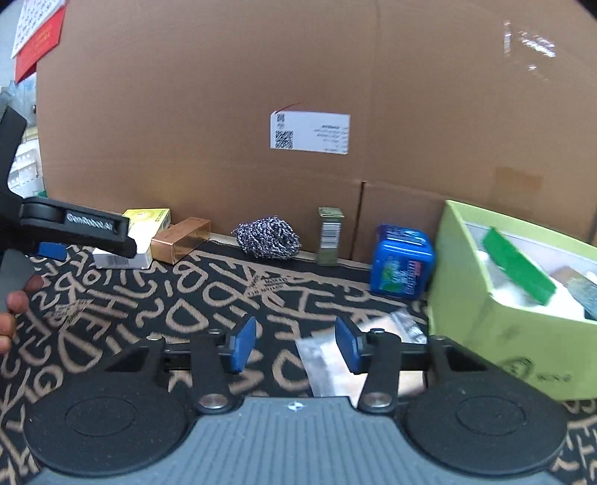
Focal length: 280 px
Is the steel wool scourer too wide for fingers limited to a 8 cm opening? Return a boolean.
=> False
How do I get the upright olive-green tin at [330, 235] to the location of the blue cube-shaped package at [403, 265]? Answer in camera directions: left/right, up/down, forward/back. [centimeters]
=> 6 right, then 3 down, then 4 back
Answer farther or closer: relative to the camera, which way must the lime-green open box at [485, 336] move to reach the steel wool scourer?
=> farther
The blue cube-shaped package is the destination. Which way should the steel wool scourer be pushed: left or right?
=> right
